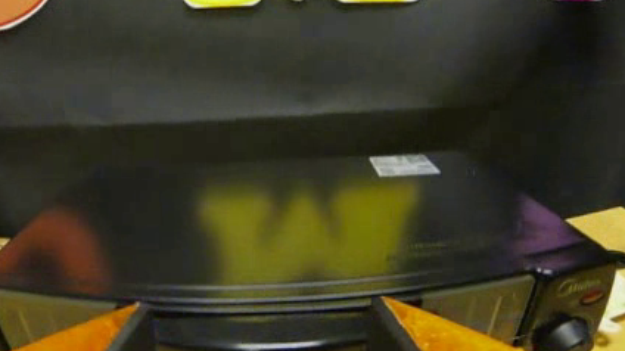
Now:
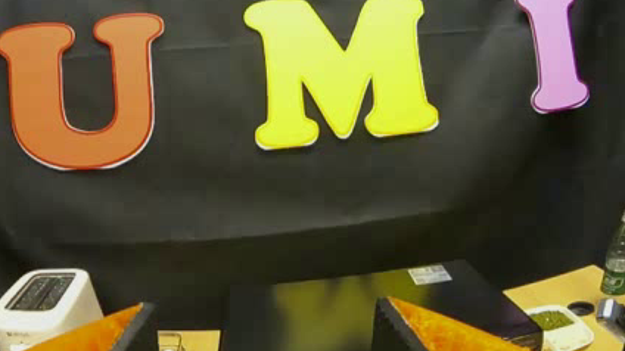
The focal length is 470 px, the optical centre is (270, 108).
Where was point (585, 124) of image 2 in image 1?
[606, 30]
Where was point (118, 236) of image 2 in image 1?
[7, 117]
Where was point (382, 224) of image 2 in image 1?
[345, 122]
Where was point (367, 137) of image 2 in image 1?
[329, 2]
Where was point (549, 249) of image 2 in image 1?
[564, 183]
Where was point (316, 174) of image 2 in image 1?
[261, 48]
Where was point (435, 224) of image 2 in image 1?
[418, 126]
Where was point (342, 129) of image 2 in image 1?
out of view
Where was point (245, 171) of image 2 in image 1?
[170, 38]
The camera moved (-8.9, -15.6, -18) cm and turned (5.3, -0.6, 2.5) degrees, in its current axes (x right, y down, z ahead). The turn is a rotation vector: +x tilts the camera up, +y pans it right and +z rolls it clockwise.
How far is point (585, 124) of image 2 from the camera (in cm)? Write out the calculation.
In image 1: (606, 30)
Lens distortion: too large to triangulate
Depth by eye ≈ 80.8 cm
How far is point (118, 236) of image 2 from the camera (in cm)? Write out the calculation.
In image 1: (7, 117)
Lens distortion: too large to triangulate
Depth by eye ≈ 73.7 cm
